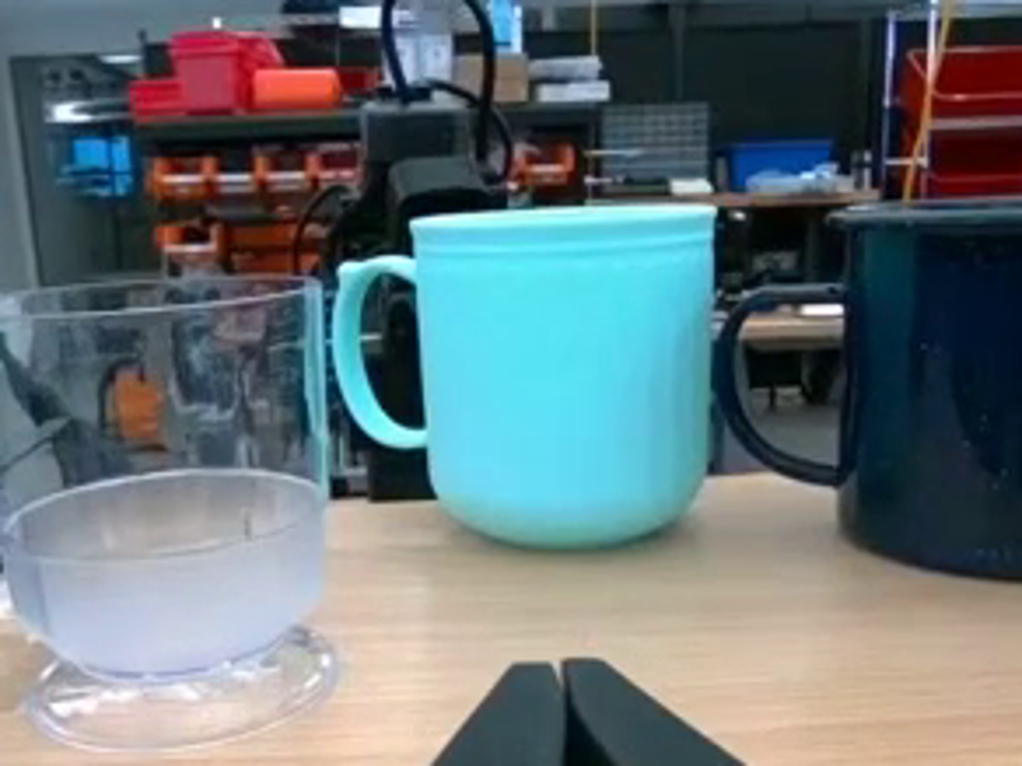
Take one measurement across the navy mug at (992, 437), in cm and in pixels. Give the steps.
True size ~ 9.7 cm
Edge pixels: (992, 201), (992, 578)
Size in pixels = 578 - 201 = 377 px
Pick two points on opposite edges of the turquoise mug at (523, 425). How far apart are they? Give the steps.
True size ~ 9.6 cm
Edge pixels: (523, 208), (523, 547)
Size in pixels = 547 - 208 = 339 px
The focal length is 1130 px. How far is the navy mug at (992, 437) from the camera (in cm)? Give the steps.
Distance from the camera = focal length * true size / size in pixels = 1130 * 9.7 / 377 = 29.1 cm
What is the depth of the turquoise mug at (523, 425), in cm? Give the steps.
Distance from the camera = focal length * true size / size in pixels = 1130 * 9.6 / 339 = 32.0 cm
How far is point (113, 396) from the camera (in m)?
0.21
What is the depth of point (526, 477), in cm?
32.3
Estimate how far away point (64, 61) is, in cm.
424.2
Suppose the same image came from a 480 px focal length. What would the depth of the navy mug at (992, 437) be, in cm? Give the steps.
Distance from the camera = focal length * true size / size in pixels = 480 * 9.7 / 377 = 12.4 cm
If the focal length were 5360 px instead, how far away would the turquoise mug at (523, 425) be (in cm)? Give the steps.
Distance from the camera = focal length * true size / size in pixels = 5360 * 9.6 / 339 = 151.8 cm
